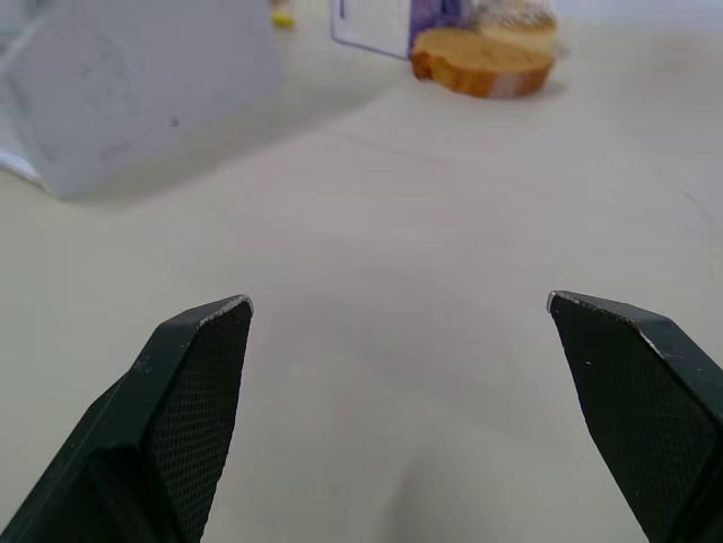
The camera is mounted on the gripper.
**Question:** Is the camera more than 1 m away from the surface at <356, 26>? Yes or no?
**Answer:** no

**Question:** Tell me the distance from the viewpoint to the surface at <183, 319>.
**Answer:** 0.078 m

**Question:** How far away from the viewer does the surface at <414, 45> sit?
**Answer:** 0.432 m

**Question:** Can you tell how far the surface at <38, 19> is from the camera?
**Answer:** 0.223 m

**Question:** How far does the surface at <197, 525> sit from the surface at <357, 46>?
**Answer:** 0.483 m

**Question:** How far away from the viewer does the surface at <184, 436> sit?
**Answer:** 0.065 m

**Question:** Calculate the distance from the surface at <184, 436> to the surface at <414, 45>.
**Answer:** 0.448 m

